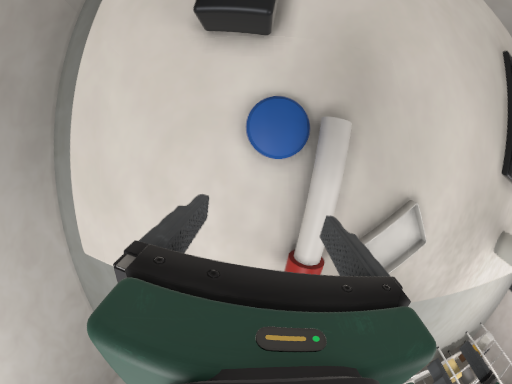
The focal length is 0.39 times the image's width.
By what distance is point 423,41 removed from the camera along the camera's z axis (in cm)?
23.7

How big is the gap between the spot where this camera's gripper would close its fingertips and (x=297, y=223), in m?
0.192

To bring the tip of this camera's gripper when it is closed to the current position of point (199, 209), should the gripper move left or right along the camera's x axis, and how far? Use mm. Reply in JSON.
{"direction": "left", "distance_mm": 54}

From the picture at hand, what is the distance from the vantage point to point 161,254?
0.222ft

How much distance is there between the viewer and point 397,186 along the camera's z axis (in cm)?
33.4

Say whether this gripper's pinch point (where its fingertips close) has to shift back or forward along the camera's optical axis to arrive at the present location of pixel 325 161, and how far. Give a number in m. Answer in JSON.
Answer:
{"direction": "forward", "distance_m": 0.097}

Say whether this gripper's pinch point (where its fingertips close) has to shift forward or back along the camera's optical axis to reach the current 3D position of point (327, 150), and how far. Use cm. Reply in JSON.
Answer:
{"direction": "forward", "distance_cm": 9.3}

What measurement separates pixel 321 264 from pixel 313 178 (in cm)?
15.5

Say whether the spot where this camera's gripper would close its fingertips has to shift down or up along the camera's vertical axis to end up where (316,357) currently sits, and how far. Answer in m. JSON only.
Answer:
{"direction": "down", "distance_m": 0.017}

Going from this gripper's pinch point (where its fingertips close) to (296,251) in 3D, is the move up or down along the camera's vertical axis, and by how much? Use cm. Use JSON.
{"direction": "down", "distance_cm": 8.1}

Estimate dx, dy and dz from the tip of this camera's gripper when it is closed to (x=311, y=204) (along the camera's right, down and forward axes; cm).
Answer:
(7.7, -0.4, 12.1)

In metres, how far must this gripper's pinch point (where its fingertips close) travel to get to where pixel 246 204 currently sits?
0.172

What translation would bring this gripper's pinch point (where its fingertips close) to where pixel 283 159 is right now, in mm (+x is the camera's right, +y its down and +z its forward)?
(36, -78, 145)

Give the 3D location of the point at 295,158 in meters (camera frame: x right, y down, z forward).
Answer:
(0.067, -0.056, 0.328)

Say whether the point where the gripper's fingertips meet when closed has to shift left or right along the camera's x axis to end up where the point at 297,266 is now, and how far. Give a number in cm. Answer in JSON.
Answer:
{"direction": "right", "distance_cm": 6.1}

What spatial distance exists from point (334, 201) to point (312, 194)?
0.037 meters

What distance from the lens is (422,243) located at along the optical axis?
34.8 centimetres

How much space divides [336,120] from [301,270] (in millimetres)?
247

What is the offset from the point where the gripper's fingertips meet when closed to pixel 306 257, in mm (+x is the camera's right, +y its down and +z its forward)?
(76, 87, 134)

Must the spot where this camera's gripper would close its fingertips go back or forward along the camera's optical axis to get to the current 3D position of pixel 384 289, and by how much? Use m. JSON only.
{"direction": "back", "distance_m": 0.120}
